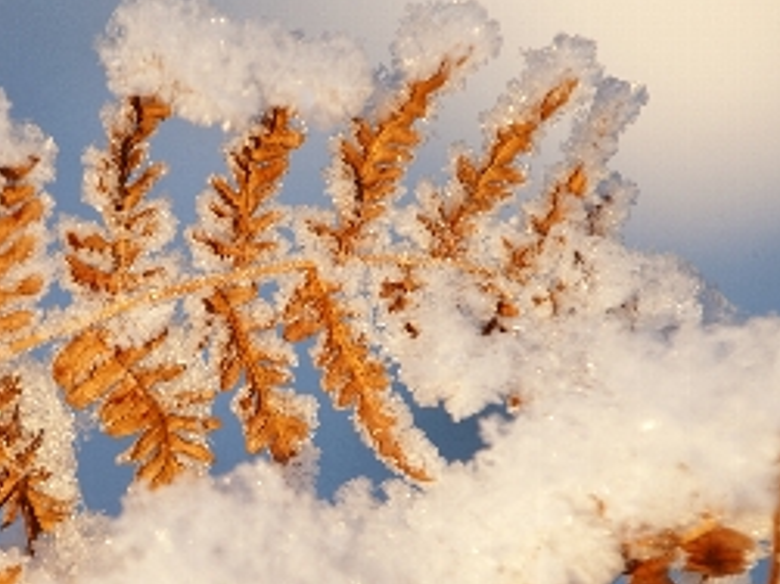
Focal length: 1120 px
From where the picture was taken, the brown fern leaf at column 240, row 296 is about 5.5 inches away.
In the real scene, the brown fern leaf at column 240, row 296 and the point at column 178, row 532 are separated by 1.4 inches, point to point.
The camera sees the point at column 178, row 532 at a depth of 4.5 inches.
From the viewpoint of this photo, the point at column 318, row 91 is 5.0 inches away.
